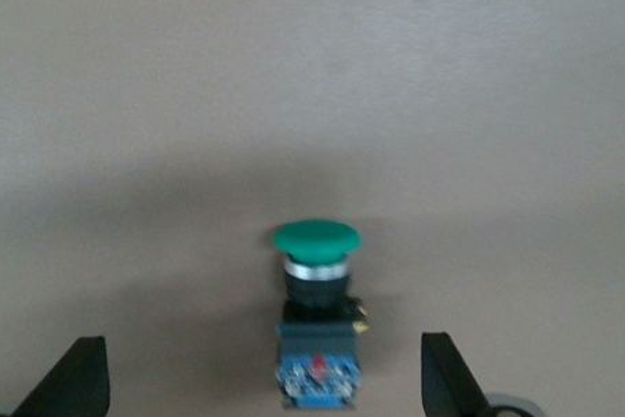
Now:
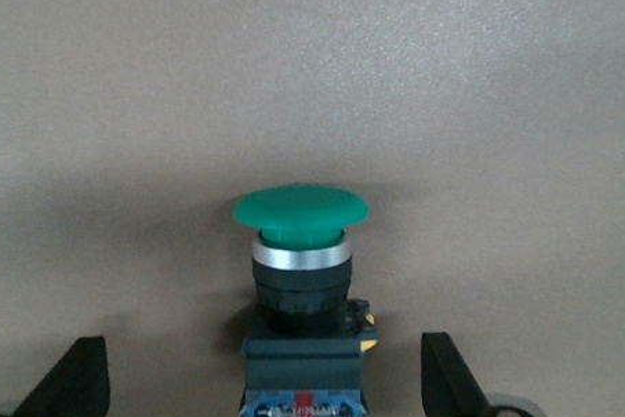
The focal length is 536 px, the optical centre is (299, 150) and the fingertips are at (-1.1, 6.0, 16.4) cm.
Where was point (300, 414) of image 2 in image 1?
[316, 373]
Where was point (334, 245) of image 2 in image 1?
[338, 262]
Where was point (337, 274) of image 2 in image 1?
[340, 283]
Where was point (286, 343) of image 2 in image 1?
[307, 327]
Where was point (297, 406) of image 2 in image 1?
[314, 367]
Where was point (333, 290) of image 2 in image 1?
[338, 293]
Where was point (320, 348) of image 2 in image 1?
[329, 330]
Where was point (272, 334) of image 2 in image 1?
[297, 321]
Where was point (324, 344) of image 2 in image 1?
[332, 328]
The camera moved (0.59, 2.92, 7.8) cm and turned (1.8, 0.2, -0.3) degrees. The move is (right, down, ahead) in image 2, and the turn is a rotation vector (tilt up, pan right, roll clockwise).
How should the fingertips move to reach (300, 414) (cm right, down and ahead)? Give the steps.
In image 1: (316, 373)
Lens distortion: small
Corrected for the turn = (316, 373) rotated by (-1.8, -0.2, 0.3) degrees = (313, 393)
Parallax in y = 393 - 414 = -21 px
Pixels from centre = 393 - 150 = 243 px
Depth = (focal length * move down - pixels from centre * move ahead) / parallax = (536 * 2.92 - 243 * 7.8) / (-21) = (1565.12 - 1895.4) / (-21) = -330.28 / (-21) = 15.7 cm
Right of the camera = (x - centre x) * depth / focal length = (300 - 299) * 15.7 / 536 = 0.0 cm
Down from the camera = (y - centre y) * depth / focal length = (414 - 150) * 15.7 / 536 = 7.7 cm
Offset = (right, down, depth) - fingertips = (0.0, 7.7, 15.7) - (-1.1, 6.0, 16.4) = (1.1, 1.7, -0.7) cm
Between the fingers? maybe
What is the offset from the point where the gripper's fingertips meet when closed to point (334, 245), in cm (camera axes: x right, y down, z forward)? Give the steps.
In image 1: (338, 262)
Lens distortion: small
Corrected for the turn = (338, 262) rotated by (-1.8, -0.2, 0.3) degrees = (336, 280)
Parallax in y = 280 - 245 = 35 px
Pixels from centre = 280 - 150 = 130 px
Depth = (focal length * move down - pixels from centre * move ahead) / parallax = (536 * 2.92 - 130 * 7.8) / 35 = (1565.12 - 1014) / 35 = 551.12 / 35 = 15.7 cm
Right of the camera = (x - centre x) * depth / focal length = (334 - 299) * 15.7 / 536 = 1.0 cm
Down from the camera = (y - centre y) * depth / focal length = (245 - 150) * 15.7 / 536 = 2.8 cm
Offset = (right, down, depth) - fingertips = (1.0, 2.8, 15.7) - (-1.1, 6.0, 16.4) = (2.1, -3.2, -0.7) cm
Between the fingers? no
